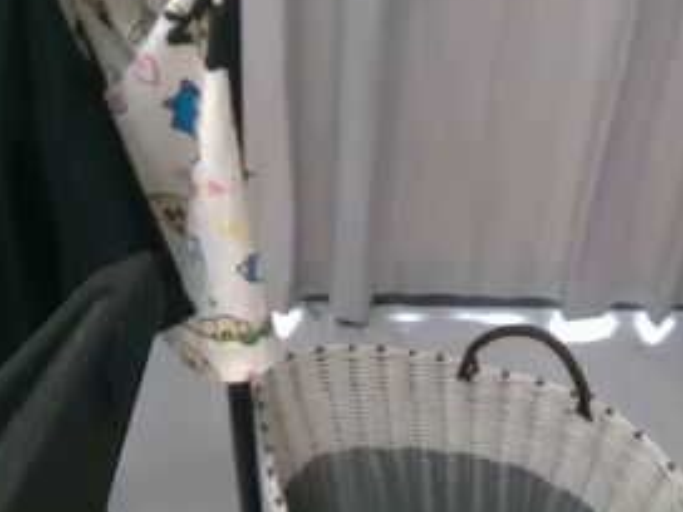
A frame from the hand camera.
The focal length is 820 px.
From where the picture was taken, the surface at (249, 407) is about 828 millimeters away.
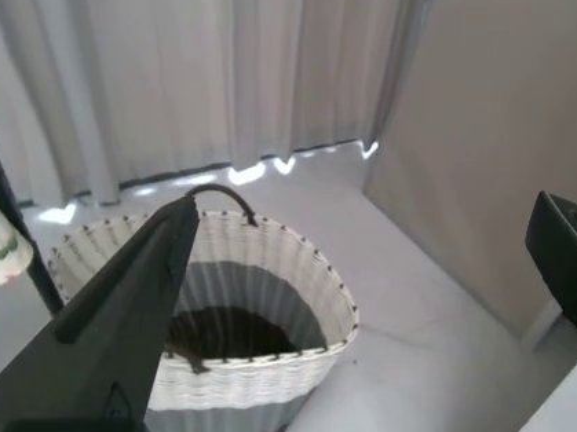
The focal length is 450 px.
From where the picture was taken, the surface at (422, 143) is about 1399 millimeters away.
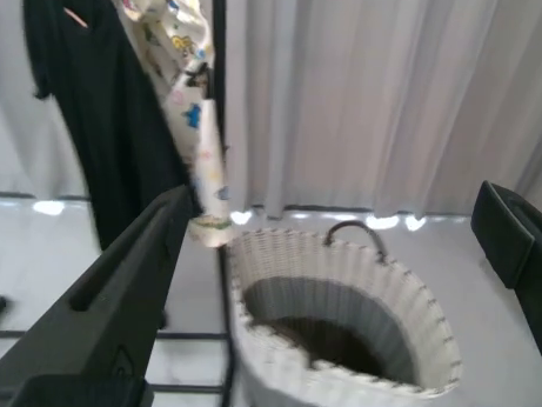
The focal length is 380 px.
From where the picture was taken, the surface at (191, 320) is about 1221 millimeters away.
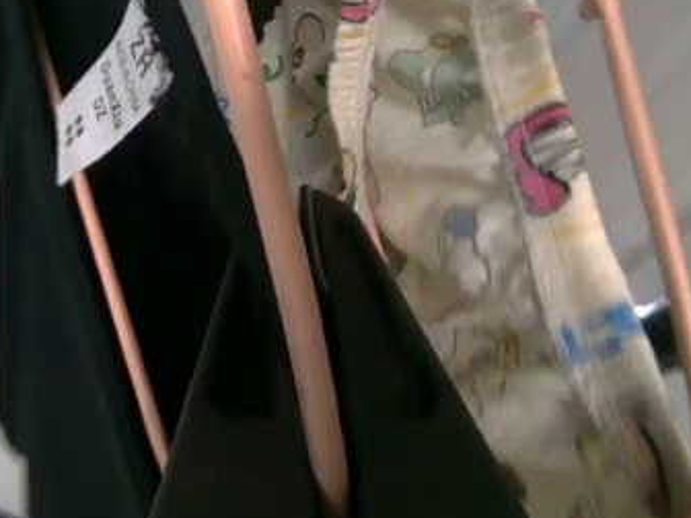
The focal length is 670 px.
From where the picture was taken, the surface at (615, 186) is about 1297 millimeters away.
